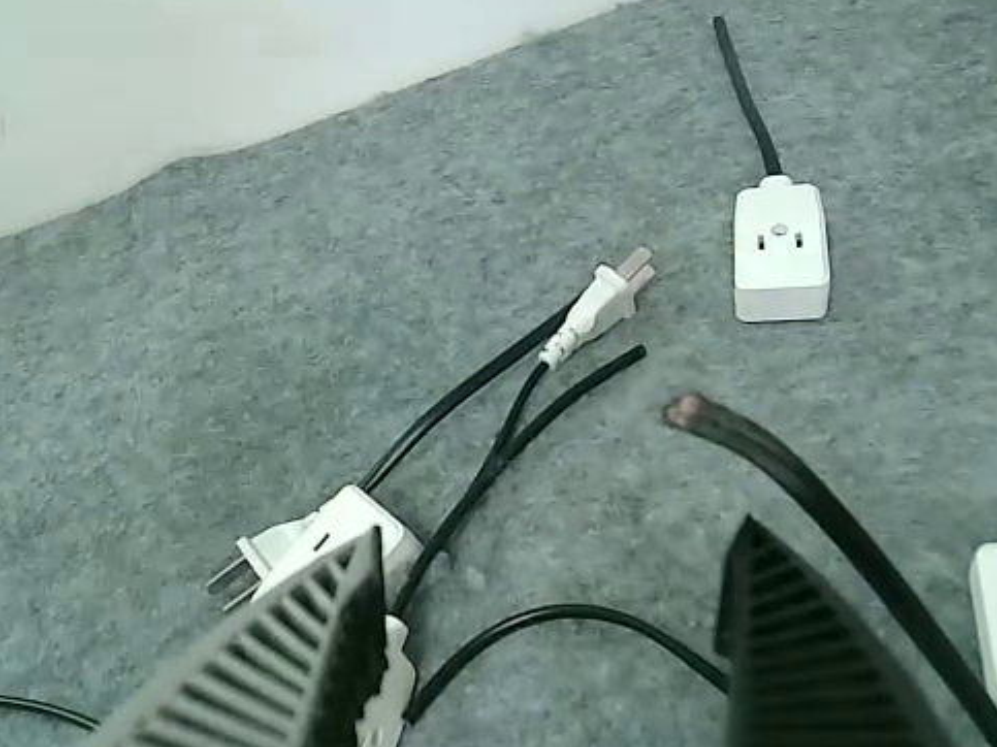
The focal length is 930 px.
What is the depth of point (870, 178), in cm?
34.6
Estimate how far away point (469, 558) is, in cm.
29.2
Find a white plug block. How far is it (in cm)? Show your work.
Position in the image: (781, 238)
Edge pixels: (735, 248), (828, 248)
Apparent size = 828 - 735 = 93 px
Physical size ≈ 2.9 cm
Depth = focal length × physical size / apparent size = 930 × 2.9 / 93 = 29.0 cm
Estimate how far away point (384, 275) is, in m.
0.382
